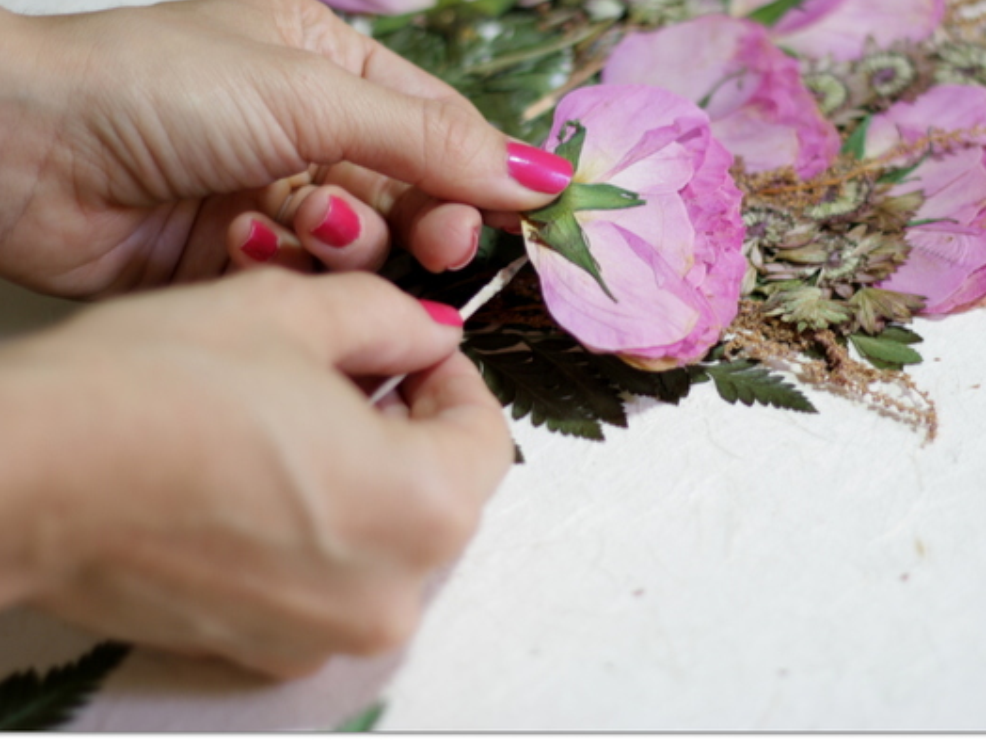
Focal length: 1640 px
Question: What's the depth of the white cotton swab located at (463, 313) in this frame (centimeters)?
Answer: Around 36.3 centimeters

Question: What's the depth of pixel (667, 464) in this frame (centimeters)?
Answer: Around 36.1 centimeters

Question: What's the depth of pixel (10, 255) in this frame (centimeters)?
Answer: Around 37.9 centimeters

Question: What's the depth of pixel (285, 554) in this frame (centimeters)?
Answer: Around 30.3 centimeters

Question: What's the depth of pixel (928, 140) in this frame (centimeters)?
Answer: Around 40.4 centimeters

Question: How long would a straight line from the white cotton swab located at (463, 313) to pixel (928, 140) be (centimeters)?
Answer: Around 12.5 centimeters

